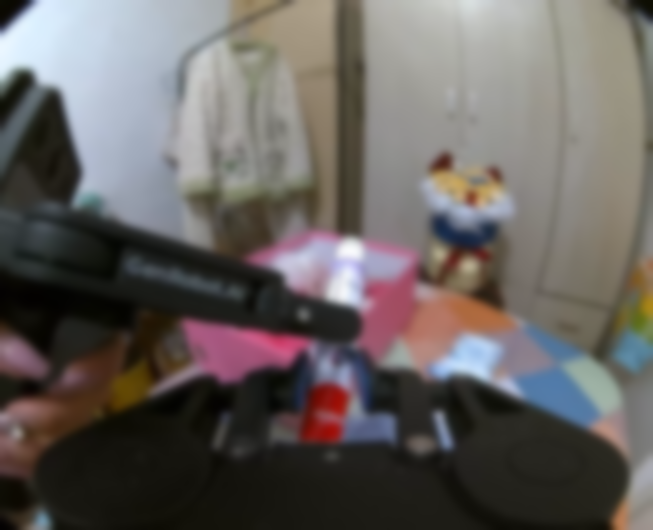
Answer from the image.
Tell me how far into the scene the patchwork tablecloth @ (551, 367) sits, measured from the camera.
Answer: Approx. 14.6 inches.
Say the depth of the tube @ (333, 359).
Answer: Approx. 4.9 inches.
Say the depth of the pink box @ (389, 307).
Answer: Approx. 13.8 inches.
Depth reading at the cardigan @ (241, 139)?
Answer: Approx. 37.3 inches.
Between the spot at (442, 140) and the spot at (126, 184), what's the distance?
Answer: Approx. 55.0 inches.
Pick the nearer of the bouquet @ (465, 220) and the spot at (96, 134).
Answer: The bouquet @ (465, 220).
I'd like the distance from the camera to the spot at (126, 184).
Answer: Approx. 46.5 inches.
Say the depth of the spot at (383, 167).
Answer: Approx. 40.2 inches.
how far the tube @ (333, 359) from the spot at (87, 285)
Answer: Approx. 3.8 inches.
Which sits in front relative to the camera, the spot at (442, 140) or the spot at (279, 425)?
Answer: The spot at (279, 425).
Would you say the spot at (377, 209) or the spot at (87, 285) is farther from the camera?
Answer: The spot at (377, 209).
